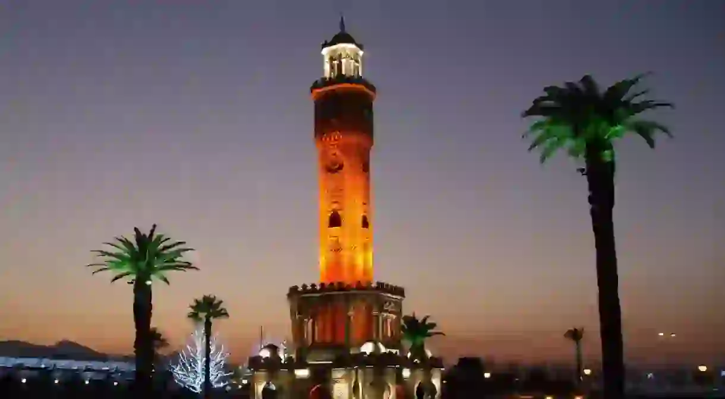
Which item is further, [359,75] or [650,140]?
[359,75]

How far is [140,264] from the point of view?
49.1 m

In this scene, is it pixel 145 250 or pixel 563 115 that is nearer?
pixel 563 115

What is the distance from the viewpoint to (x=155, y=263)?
49.6 m

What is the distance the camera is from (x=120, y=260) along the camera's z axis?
49156 millimetres

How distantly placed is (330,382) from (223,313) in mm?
18949

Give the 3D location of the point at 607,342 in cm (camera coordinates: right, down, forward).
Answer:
(967, 566, 3269)

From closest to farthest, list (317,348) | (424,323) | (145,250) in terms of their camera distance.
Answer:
1. (145,250)
2. (317,348)
3. (424,323)

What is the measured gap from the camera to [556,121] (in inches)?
1421

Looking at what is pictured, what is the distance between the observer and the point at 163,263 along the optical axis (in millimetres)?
49969

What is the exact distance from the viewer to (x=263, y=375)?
59.8 meters

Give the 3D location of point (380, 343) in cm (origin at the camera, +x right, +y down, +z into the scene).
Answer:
(126, 1006, 5762)

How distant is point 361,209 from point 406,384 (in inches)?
541

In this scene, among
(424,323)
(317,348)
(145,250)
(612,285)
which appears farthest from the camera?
(424,323)

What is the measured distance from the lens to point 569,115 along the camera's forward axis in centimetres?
3562

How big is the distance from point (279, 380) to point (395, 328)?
9651mm

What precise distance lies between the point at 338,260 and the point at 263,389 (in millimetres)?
10913

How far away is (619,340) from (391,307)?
30385mm

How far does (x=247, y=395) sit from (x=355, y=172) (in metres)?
28.0

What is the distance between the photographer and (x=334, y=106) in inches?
2574

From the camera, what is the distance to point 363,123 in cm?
6538

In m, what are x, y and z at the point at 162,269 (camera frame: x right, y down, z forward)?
(-12.05, 4.22, 49.81)
